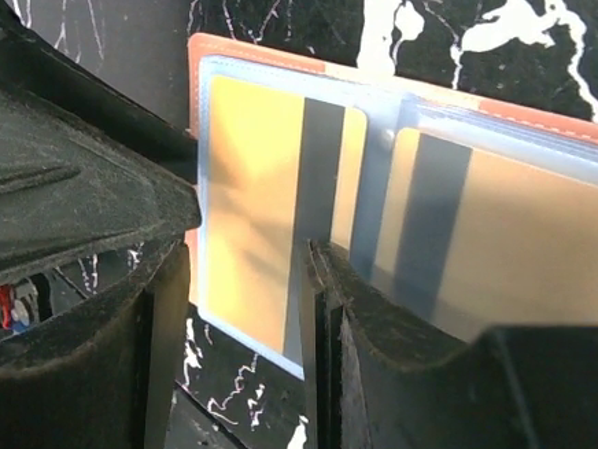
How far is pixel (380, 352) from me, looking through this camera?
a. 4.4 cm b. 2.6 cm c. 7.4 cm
c.
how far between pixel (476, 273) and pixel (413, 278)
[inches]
0.7 in.
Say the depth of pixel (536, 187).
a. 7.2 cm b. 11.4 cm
b.
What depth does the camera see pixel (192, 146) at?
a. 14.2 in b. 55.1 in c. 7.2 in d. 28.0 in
c.
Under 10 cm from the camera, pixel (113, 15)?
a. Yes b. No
b.
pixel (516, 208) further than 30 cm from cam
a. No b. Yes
a.
